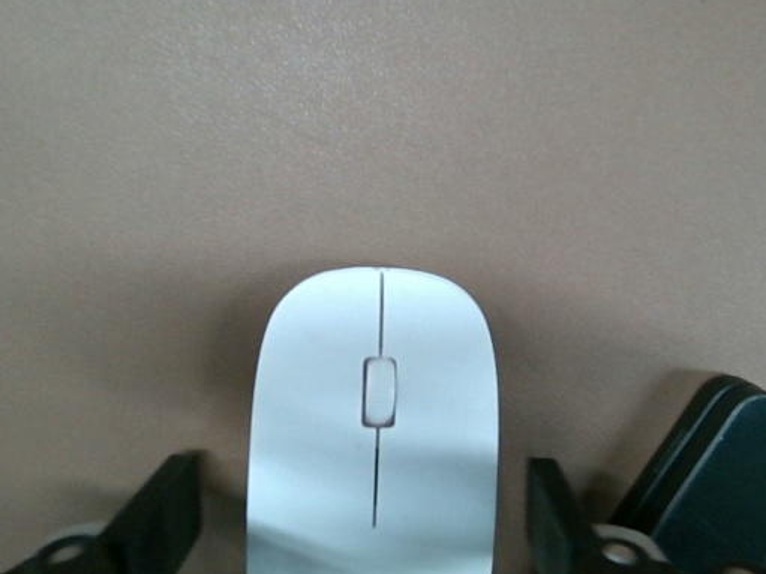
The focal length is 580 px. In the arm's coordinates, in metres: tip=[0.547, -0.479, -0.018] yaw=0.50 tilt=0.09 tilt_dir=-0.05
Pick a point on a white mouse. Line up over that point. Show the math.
White mouse: pixel (374, 435)
Where the gripper would land: (363, 473)
Offset right in the image ≈ 0.002 m
Offset up in the image ≈ 0.025 m
Image right, in the arm's axes = (cos(yaw), sin(yaw)) = (cos(0.50), sin(0.50)) = (0.878, 0.479)
Image up, in the arm's axes = (-sin(yaw), cos(yaw)) = (-0.479, 0.878)
Move = offset right × image right + offset up × image up = 0.002 × (0.878, 0.479) + 0.025 × (-0.479, 0.878) = (-0.010, 0.023) m
Goal = tip + move = (0.547, -0.479) + (-0.010, 0.023) = (0.537, -0.456) m
Distance to move = √((-0.010)² + 0.023²) = 0.025 m
Lined up already (within 0.02 m)? 0.025 ≥ 0.02, so no
